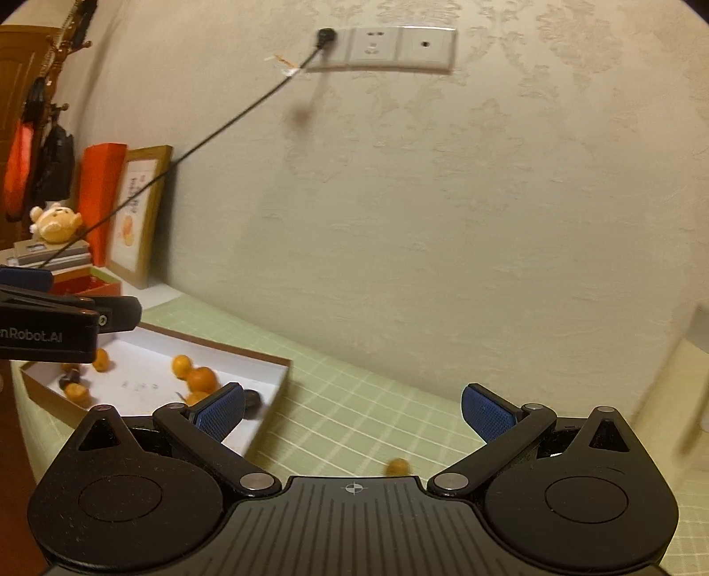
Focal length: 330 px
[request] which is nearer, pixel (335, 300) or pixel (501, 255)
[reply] Depth-wise, of pixel (335, 300) and pixel (501, 255), the nearer is pixel (501, 255).
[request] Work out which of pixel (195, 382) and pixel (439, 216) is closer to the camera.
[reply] In this photo, of pixel (195, 382) and pixel (439, 216), the one closer to the camera is pixel (195, 382).
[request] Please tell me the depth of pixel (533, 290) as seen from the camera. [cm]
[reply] The depth of pixel (533, 290) is 42.1 cm.
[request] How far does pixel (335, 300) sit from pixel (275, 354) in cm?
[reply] The Euclidean distance from pixel (275, 354) to pixel (335, 300) measures 13.5 cm.
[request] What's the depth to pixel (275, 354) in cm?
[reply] From where the picture was taken, pixel (275, 354) is about 52.6 cm away.
